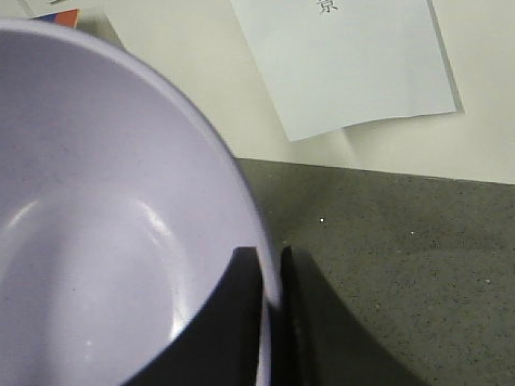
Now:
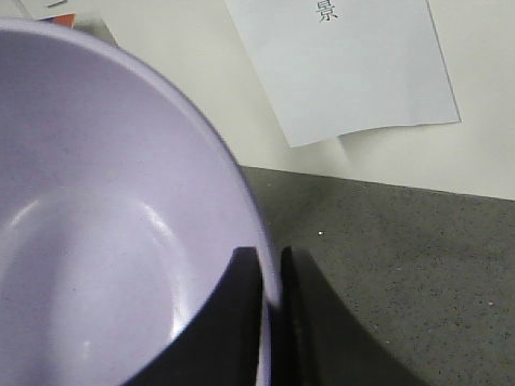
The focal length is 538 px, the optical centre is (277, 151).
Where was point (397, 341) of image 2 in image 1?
[398, 318]
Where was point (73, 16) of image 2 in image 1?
[76, 12]
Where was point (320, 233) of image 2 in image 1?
[321, 220]
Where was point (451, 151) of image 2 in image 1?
[448, 137]
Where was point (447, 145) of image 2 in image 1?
[444, 132]
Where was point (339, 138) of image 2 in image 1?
[340, 130]
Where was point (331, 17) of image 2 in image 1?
[331, 9]
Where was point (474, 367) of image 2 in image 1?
[473, 340]
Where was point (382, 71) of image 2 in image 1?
[381, 60]
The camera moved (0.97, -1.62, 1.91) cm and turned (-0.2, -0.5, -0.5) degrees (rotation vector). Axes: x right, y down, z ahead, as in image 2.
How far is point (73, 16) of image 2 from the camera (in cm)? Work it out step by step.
Same point in image 1: (76, 12)
Lens distortion: small
With the camera's turn undone = (76, 12) rotated by (0.2, 0.5, 0.5) degrees = (82, 9)
Disparity in x = 82 - 73 = 9 px, too small to triangulate
Depth ~ 86.5 cm
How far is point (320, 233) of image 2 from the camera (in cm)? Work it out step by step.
Same point in image 1: (321, 220)
Lens distortion: small
With the camera's turn undone = (321, 220) rotated by (0.2, 0.5, 0.5) degrees = (325, 219)
Disparity in y = 219 - 233 = -14 px
Pixels from centre = 219 - 151 = 68 px
Depth = (focal length * move down - pixels from centre * move ahead) / disparity = (538 * (-1.62) - 68 * 1.91) / (-14) = (-871.56 - 129.88) / (-14) = -1001.44 / (-14) = 71.5 cm
